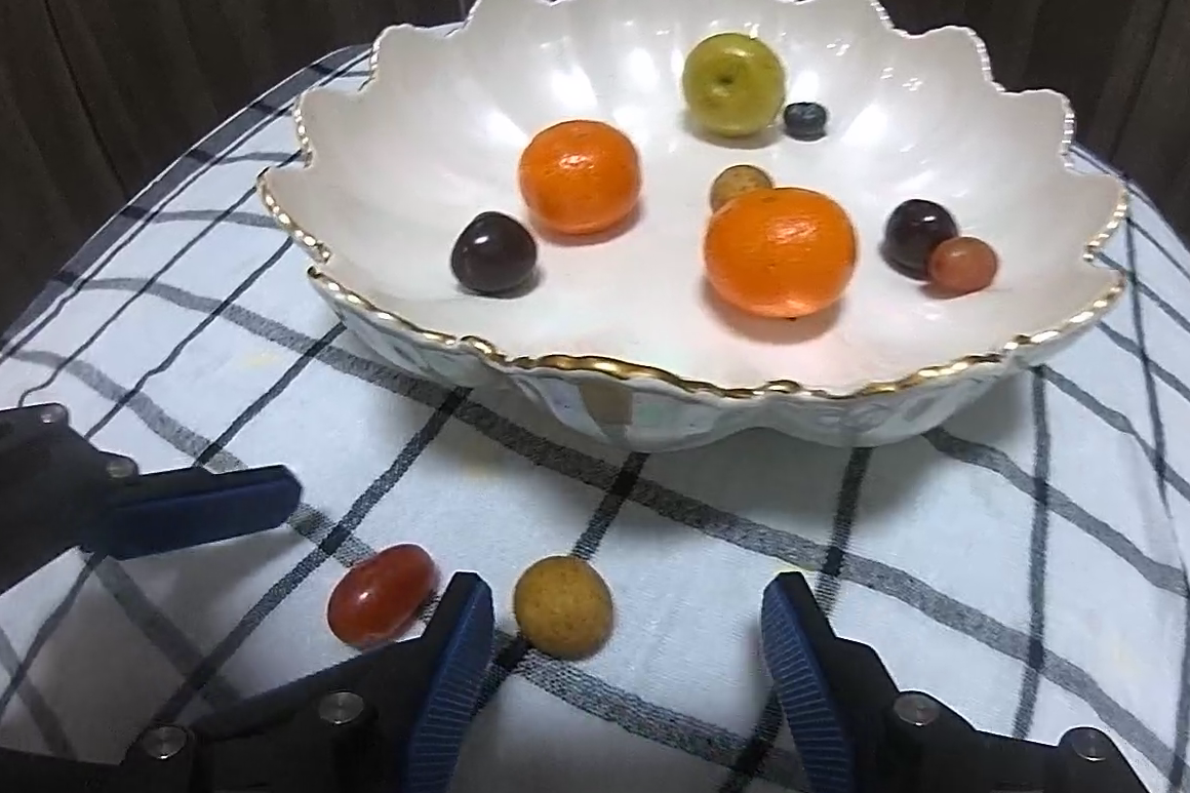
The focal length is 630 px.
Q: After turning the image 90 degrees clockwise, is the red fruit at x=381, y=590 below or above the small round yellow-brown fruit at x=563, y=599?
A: above
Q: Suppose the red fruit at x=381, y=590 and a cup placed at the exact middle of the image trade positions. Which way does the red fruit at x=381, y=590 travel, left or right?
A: right
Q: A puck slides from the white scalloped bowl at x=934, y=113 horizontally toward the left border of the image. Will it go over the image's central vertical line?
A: yes
